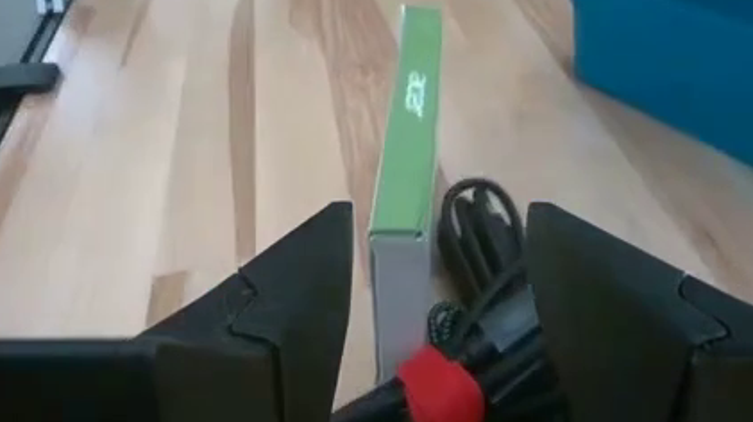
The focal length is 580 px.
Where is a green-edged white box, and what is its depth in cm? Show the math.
Position in the image: (406, 176)
Edges: (375, 192), (433, 194)
Size in pixels = sqrt((433 - 375)^2 + (194 - 192)^2) = 58 px
Physical size ≈ 1.5 cm
Distance = focal length * physical size / size in pixels = 580 * 1.5 / 58 = 15.0 cm
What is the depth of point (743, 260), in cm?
23.1
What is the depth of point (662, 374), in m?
0.064
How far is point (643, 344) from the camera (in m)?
0.068
